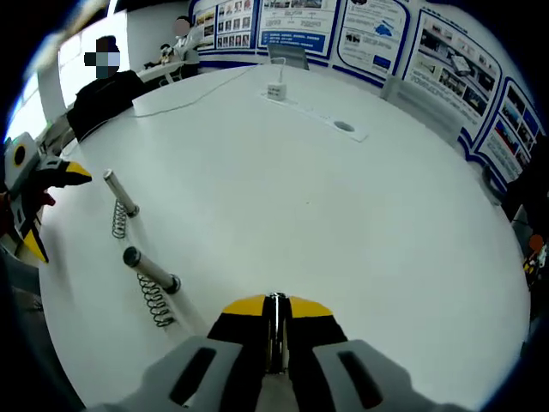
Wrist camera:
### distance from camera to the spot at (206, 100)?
about 33cm

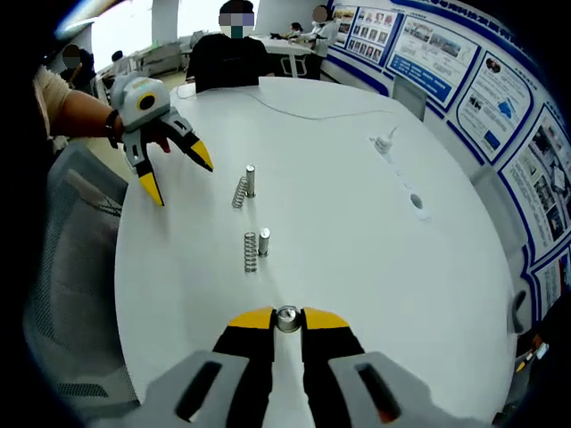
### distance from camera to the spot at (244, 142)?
about 35cm

